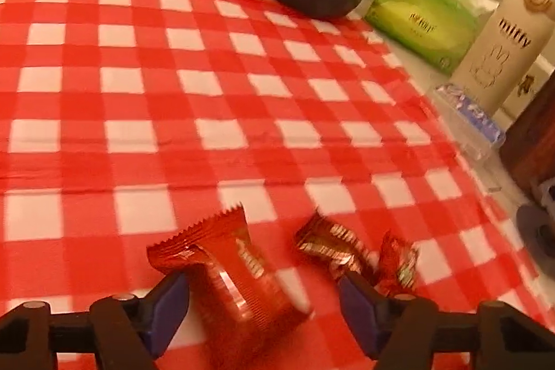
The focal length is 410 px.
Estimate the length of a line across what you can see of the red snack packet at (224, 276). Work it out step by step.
Real size ≈ 5.7 cm
Edges: (191, 225), (269, 347)
Size in the image = √((269 − 191)² + (347 − 225)²) = 145 px
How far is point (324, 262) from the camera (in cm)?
20.8
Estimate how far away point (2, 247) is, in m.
0.153
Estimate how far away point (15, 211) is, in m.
0.166
